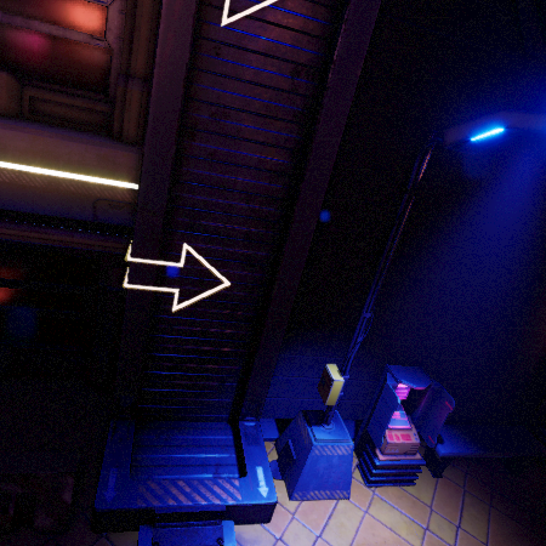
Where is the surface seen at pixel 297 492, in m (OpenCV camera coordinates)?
(0.38, 3.41, 6.48)

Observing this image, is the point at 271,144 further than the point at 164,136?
Yes

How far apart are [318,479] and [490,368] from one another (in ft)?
15.0

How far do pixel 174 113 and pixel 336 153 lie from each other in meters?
2.20

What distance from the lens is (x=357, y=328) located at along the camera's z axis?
19.3ft

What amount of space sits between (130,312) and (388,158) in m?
4.49

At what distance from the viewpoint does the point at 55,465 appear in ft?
16.7

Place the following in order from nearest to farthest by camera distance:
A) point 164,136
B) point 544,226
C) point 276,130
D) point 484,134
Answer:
point 484,134 < point 164,136 < point 276,130 < point 544,226

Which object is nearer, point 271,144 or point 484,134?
point 484,134

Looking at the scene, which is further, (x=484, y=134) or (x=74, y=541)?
(x=74, y=541)

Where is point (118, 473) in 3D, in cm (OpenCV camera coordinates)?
(-219, 280, 567)

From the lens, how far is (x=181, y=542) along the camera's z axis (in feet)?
17.7

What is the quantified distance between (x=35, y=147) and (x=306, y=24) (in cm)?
378

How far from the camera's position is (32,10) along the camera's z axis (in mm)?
4965

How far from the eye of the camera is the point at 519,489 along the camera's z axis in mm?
7964

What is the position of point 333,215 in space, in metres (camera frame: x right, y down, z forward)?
(0.94, -0.93, 6.09)

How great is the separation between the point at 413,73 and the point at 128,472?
274 inches

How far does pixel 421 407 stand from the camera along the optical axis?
7077 millimetres

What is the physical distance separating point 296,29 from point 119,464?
21.0ft

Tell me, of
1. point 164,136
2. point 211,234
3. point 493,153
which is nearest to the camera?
point 164,136

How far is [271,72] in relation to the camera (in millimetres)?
4755

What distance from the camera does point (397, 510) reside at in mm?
6870

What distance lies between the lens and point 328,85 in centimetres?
477
